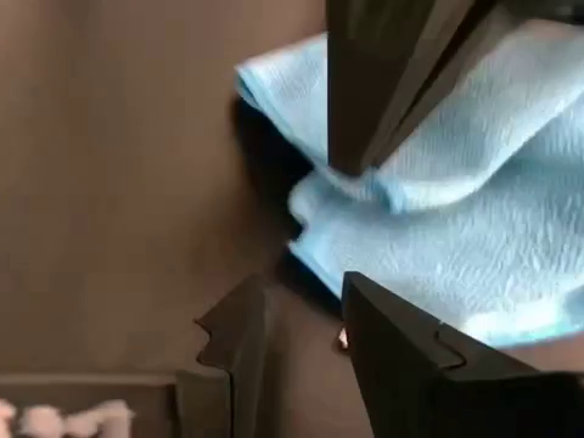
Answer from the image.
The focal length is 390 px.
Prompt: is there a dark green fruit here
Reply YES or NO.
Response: NO

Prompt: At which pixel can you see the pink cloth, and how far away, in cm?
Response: The camera can't see the pink cloth from here.

Prompt: Tell me the horizontal and vertical moves to align the end effector with the blue cloth near column 482, row 231. Report lengths in cm. Answer in a sentence.
Response: Before approaching the blue cloth near column 482, row 231, the arm must first move 7.2 centimeters right and 0.0 centimeters up.

